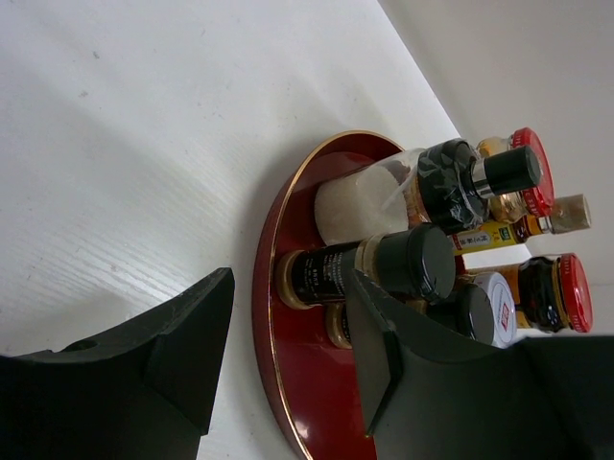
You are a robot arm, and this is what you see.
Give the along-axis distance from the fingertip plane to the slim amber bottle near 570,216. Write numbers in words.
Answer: Eleven centimetres
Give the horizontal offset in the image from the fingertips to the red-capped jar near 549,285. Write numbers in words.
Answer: Twenty centimetres right
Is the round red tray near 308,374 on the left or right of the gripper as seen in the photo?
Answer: Right
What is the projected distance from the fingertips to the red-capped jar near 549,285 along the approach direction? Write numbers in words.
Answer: Eight centimetres
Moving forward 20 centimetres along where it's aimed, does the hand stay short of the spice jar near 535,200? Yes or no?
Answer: No
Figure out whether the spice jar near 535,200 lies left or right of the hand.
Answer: Right
